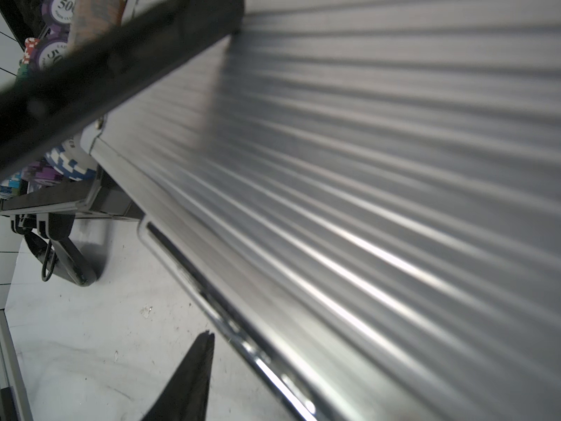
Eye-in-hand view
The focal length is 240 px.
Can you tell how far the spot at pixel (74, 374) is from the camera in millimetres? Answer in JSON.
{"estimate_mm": 194}

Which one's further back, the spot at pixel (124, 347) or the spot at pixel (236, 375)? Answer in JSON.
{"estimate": "spot at pixel (124, 347)"}

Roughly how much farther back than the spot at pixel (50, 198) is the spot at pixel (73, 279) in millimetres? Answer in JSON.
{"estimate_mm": 47}

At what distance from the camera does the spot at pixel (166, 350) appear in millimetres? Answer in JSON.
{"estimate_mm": 140}

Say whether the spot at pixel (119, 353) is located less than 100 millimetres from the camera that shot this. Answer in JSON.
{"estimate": false}

